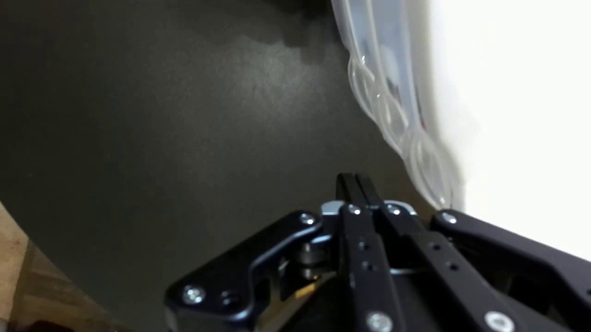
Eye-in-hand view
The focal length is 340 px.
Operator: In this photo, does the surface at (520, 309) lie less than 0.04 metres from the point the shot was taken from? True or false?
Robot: false
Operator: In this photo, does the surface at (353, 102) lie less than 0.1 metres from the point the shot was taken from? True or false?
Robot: false
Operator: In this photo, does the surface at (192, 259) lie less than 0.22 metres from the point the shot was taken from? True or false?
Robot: false
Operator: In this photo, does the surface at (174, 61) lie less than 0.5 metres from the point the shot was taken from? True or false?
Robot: true
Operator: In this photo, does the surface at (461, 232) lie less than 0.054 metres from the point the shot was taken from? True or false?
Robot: false
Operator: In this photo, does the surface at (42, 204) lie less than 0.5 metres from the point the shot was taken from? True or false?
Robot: true
